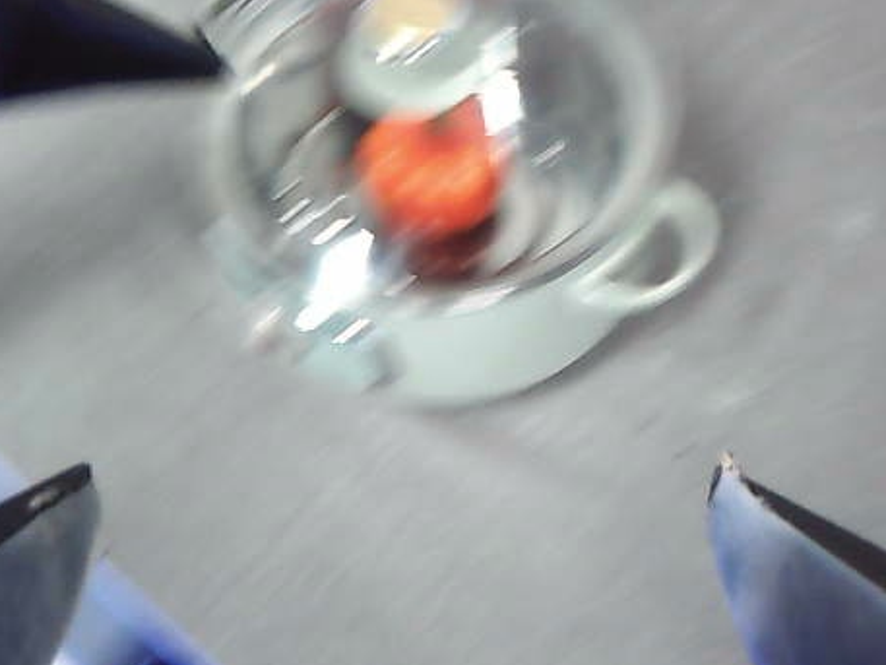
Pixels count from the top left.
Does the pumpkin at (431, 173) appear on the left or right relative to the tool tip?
right
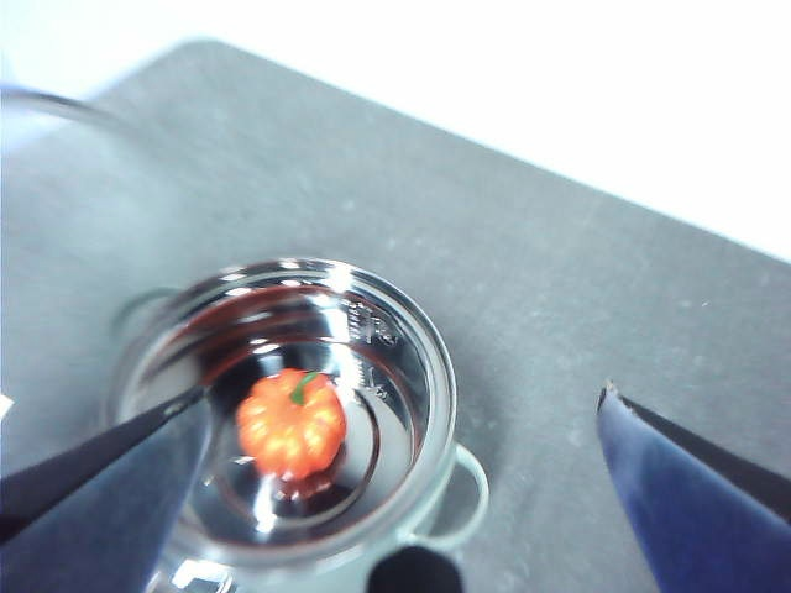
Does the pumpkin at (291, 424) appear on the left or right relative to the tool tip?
left
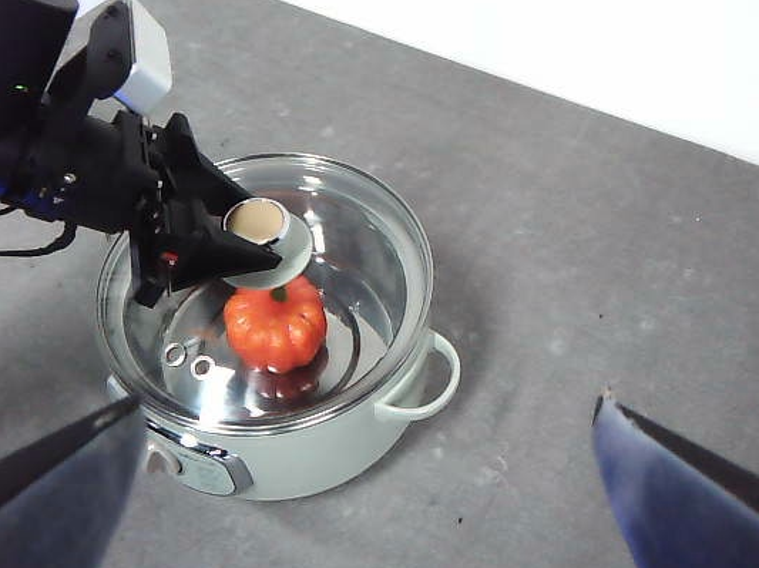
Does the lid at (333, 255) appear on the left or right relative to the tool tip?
left
